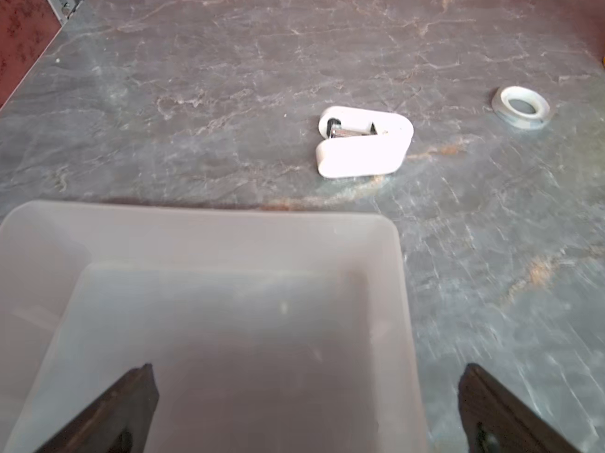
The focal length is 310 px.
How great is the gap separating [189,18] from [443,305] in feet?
1.185

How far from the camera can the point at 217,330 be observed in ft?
0.572

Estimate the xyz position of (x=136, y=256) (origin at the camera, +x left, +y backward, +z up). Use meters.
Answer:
(0.098, -0.186, -0.016)

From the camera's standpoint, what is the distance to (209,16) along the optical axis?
33.2 centimetres

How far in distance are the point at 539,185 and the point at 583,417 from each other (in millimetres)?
140

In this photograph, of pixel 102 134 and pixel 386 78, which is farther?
pixel 386 78

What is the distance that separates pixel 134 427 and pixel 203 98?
24.1cm

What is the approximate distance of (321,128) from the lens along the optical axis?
235 millimetres

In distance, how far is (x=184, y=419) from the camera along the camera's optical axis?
154 millimetres

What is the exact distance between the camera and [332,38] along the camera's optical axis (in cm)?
31.5

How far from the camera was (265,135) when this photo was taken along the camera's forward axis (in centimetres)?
24.7

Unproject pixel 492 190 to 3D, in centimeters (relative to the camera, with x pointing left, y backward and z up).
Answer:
(-13.7, -22.3, 2.5)

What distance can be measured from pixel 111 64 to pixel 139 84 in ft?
0.148

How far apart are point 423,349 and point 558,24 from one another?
1.293ft

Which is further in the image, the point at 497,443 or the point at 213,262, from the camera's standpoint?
the point at 213,262

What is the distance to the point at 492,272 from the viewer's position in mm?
192

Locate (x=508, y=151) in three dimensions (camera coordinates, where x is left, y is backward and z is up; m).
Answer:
(-0.162, -0.243, 0.056)

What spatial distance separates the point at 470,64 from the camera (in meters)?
0.298

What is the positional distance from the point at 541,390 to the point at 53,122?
1.216ft

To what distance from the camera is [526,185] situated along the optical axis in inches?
8.91

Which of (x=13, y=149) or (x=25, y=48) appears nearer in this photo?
(x=13, y=149)

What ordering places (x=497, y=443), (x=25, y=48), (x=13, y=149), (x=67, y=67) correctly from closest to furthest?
(x=497, y=443)
(x=13, y=149)
(x=67, y=67)
(x=25, y=48)

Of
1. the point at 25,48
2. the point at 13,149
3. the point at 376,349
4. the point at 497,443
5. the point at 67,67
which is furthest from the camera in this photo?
the point at 25,48
